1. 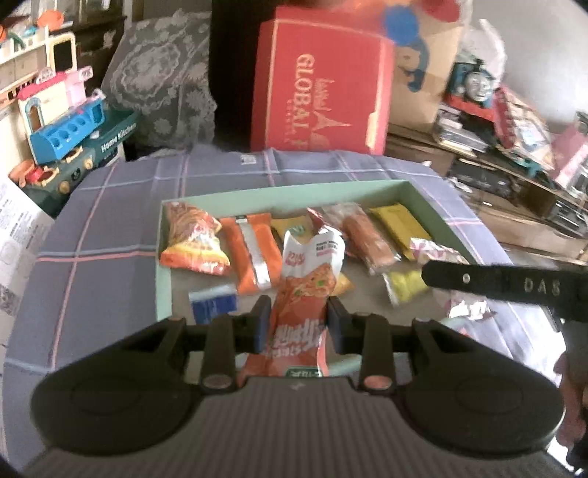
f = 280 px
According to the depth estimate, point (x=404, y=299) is 293 millimetres from the camera.
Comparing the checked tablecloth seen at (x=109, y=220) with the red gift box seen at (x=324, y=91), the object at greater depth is the red gift box.
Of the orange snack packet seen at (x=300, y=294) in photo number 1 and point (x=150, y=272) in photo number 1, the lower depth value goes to the orange snack packet seen at (x=300, y=294) in photo number 1.
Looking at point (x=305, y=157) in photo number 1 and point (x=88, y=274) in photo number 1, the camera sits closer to point (x=88, y=274) in photo number 1.
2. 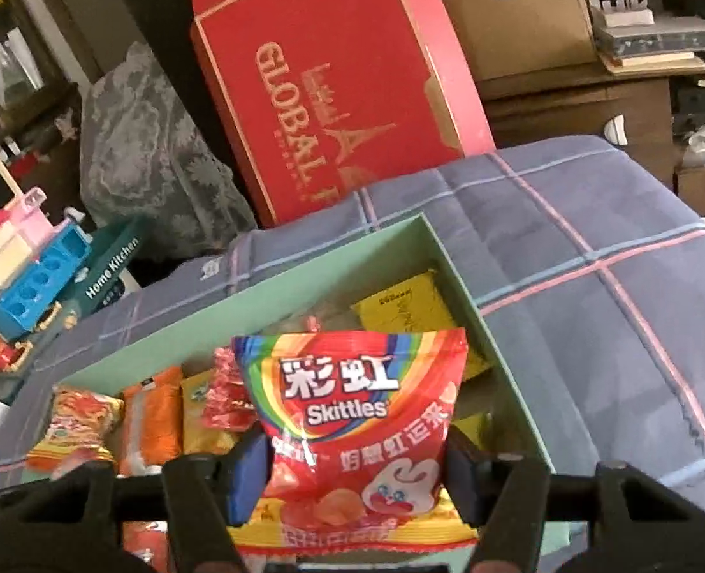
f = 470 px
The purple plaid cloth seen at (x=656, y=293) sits 266 millimetres from the camera.
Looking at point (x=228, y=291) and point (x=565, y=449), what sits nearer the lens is point (x=565, y=449).
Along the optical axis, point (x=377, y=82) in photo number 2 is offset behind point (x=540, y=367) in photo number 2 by 283 millimetres.
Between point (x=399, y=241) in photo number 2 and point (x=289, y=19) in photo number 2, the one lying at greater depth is point (x=289, y=19) in photo number 2.
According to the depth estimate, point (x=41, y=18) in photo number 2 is 1013 millimetres from the camera.
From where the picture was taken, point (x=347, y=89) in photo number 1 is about 573 millimetres away.
